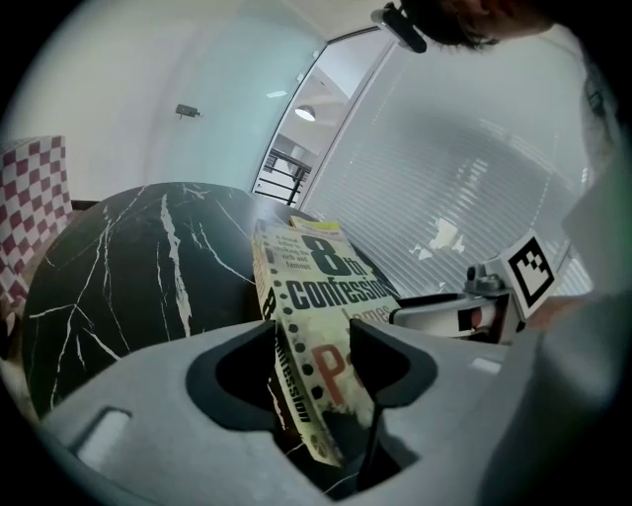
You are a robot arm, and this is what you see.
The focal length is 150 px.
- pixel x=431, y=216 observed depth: 47.4 cm
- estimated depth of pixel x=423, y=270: 49.1 cm
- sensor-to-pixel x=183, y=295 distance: 13.9 cm
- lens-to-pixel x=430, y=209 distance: 47.5 cm
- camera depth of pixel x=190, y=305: 13.5 cm
